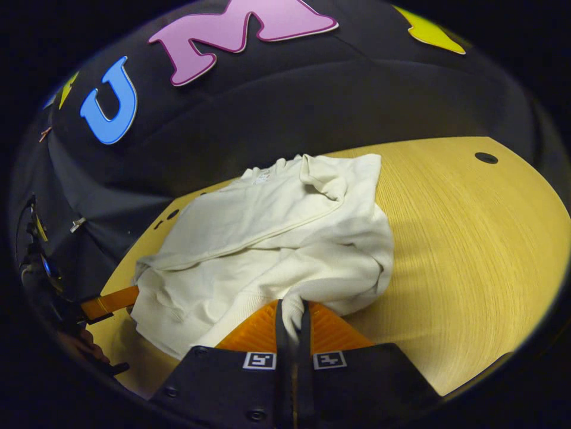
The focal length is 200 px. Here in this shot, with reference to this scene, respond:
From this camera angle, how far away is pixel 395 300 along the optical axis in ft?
0.442

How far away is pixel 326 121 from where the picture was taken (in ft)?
1.187

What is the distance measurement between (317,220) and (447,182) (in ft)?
0.713

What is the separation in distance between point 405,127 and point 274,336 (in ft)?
1.549

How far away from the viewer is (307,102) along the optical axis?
327 millimetres

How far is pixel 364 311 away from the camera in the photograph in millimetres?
139

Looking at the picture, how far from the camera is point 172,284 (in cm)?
24.6

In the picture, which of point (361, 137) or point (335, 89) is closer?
point (335, 89)

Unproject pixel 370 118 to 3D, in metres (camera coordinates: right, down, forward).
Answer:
(0.181, -0.234, 0.333)

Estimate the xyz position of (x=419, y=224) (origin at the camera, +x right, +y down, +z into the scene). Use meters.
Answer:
(0.158, 0.012, 0.186)

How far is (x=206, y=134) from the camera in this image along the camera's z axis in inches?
16.21

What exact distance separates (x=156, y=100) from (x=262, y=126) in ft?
0.967

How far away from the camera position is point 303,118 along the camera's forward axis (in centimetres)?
36.4

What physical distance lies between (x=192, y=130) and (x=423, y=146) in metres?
0.543

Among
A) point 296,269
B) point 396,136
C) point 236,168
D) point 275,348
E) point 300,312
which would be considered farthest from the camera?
point 236,168

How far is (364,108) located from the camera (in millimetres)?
315

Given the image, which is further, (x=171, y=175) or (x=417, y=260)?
(x=171, y=175)

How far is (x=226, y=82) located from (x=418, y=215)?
0.433 m

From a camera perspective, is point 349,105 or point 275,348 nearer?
point 275,348

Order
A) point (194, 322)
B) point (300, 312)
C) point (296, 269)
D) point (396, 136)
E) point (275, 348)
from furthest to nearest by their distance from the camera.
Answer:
point (396, 136)
point (194, 322)
point (296, 269)
point (300, 312)
point (275, 348)

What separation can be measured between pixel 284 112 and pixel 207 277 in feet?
1.252

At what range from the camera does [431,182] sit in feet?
0.739

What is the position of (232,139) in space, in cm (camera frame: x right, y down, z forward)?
(-13.2, -21.1, 42.8)
